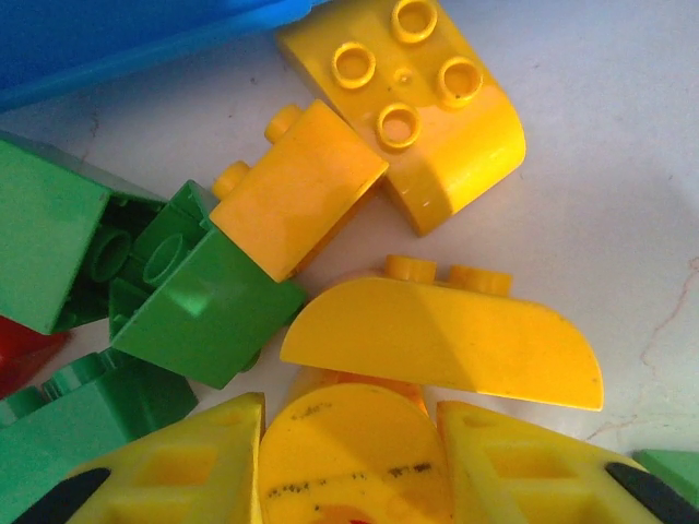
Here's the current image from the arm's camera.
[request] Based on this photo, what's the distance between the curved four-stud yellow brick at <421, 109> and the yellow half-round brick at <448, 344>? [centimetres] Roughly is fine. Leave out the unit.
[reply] 5
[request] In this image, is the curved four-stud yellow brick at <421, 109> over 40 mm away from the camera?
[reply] Yes
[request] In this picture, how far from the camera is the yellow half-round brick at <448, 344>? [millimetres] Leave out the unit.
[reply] 82
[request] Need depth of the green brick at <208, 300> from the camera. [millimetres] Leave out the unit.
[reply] 86
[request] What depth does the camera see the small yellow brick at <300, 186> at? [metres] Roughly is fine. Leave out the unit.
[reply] 0.08
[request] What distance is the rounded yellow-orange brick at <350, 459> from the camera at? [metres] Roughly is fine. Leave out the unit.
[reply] 0.08
